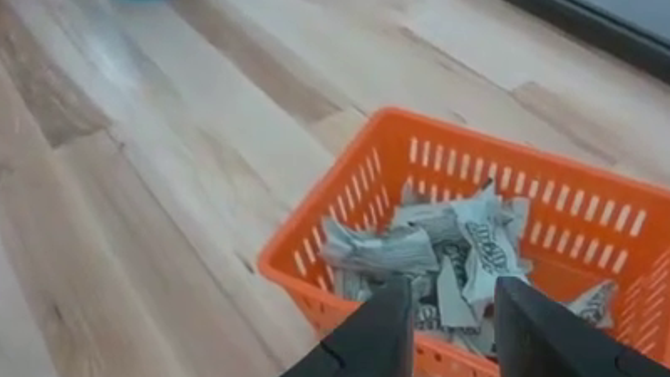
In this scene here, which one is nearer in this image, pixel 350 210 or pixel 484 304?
pixel 484 304

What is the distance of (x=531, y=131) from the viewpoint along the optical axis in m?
0.340

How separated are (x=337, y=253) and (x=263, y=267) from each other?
35 millimetres

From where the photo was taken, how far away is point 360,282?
241 millimetres

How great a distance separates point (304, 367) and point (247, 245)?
23.0 centimetres

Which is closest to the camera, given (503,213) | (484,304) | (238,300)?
(484,304)

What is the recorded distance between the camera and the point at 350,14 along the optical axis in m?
0.457

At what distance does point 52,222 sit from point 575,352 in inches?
12.26

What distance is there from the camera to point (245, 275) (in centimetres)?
28.1

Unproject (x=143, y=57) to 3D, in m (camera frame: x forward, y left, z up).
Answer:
(0.431, 0.142, 0.097)

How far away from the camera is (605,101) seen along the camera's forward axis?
35.4cm

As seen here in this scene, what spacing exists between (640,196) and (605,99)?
15.6 centimetres

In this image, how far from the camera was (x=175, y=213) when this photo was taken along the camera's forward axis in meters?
0.315

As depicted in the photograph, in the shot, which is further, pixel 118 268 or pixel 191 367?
pixel 118 268

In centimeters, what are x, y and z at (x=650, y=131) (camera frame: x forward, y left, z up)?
(33.0, -20.4, 3.7)

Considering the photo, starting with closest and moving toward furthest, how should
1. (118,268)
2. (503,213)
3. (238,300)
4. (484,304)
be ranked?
(484,304), (503,213), (238,300), (118,268)

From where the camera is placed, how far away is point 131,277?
0.940 feet

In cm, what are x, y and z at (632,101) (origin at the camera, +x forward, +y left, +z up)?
(35.2, -20.3, 6.0)

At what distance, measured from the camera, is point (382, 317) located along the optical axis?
0.277 feet

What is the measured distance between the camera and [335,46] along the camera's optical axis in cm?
42.5

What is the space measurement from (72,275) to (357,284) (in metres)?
0.151

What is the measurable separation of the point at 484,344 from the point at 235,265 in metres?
0.132

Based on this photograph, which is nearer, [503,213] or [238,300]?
[503,213]
